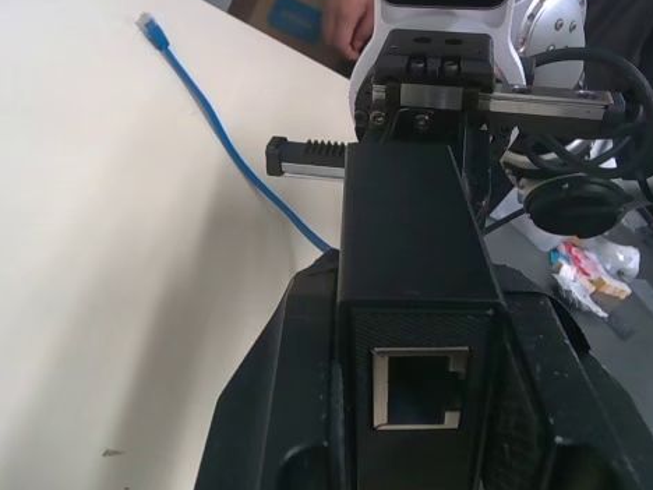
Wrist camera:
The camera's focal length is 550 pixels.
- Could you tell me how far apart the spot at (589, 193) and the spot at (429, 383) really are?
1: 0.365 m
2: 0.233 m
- 2
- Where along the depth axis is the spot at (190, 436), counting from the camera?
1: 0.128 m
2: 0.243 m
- 2
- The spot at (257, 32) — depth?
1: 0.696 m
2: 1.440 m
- 1
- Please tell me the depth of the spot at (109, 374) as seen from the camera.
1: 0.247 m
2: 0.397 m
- 1
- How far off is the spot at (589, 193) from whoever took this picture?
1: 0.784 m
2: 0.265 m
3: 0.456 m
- 2
